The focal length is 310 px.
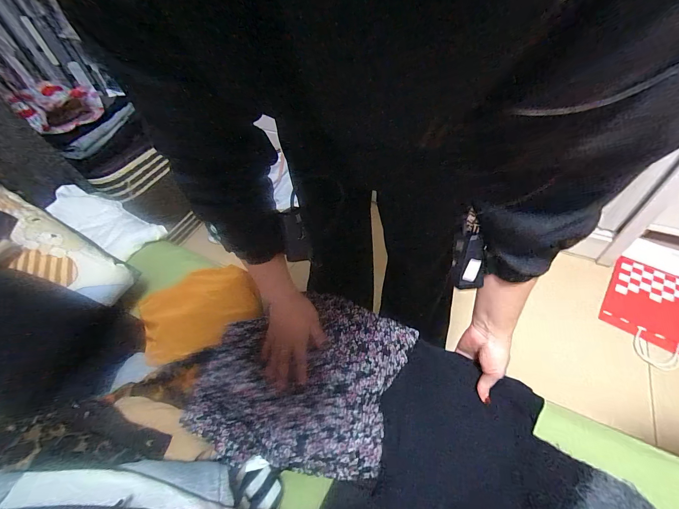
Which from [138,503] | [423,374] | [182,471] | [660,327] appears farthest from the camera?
[660,327]

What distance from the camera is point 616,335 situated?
0.96 metres

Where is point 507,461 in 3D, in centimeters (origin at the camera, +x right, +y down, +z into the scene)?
(22.1, 27.2, 40.5)

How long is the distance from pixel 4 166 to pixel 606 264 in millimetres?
1779

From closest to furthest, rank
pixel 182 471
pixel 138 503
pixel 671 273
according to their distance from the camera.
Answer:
pixel 138 503
pixel 182 471
pixel 671 273

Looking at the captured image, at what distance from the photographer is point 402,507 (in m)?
0.40

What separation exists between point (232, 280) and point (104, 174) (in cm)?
72.6

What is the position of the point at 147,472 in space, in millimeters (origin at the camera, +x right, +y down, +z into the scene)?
(-206, 234, 330)

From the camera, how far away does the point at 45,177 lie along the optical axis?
32.52 inches

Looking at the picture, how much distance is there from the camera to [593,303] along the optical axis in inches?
40.76

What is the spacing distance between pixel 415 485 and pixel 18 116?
51.04 inches

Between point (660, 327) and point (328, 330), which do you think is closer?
point (328, 330)

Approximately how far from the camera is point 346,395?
464mm

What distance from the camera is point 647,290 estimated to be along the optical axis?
100.8 centimetres

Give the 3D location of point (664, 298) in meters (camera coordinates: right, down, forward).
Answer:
(1.032, 0.141, 0.979)

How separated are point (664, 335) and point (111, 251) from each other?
5.032 feet

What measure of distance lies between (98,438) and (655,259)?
1.54 meters

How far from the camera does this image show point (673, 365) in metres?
0.87

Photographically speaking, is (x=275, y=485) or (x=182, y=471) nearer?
(x=182, y=471)

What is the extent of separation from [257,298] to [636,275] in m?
1.24

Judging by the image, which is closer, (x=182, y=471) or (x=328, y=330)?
(x=182, y=471)

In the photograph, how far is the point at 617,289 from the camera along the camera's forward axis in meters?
1.03

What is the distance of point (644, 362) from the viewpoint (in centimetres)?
88.1
